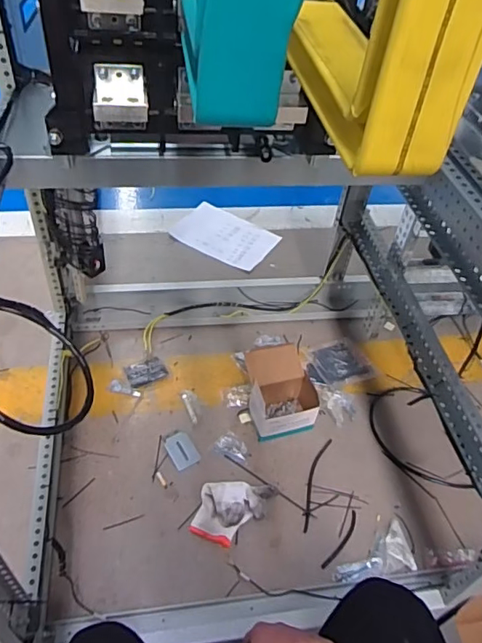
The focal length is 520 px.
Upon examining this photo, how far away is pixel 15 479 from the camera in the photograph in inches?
39.96

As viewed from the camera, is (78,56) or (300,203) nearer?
(78,56)

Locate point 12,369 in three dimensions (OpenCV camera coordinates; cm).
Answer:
(-51.7, 10.9, 116.6)

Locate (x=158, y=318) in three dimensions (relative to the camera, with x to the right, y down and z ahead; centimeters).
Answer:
(-20.6, -0.6, 129.6)

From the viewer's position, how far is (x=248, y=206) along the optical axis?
5.687ft

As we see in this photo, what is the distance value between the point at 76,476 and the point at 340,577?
21.18 inches

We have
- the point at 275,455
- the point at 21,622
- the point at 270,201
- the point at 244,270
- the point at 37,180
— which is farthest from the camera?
the point at 270,201

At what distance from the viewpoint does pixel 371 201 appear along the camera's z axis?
121.8 centimetres

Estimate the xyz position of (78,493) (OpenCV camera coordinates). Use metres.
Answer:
(-0.315, 0.334, 1.001)

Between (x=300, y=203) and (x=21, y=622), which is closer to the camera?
(x=21, y=622)

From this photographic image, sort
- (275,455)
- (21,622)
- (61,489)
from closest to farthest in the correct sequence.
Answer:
(21,622) → (61,489) → (275,455)

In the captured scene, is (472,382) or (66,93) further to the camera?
(472,382)

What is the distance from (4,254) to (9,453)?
66.5 cm

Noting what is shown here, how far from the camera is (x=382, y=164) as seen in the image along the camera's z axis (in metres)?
0.340

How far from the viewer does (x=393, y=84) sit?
0.988 feet

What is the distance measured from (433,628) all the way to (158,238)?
47.50 inches

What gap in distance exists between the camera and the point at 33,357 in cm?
126.7

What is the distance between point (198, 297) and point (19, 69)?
0.678 m

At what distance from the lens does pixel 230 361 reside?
1273mm

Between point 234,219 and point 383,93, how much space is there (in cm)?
136.1

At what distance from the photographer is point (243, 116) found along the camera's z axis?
0.377 metres

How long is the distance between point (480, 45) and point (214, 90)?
168mm

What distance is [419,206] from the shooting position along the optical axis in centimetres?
96.1
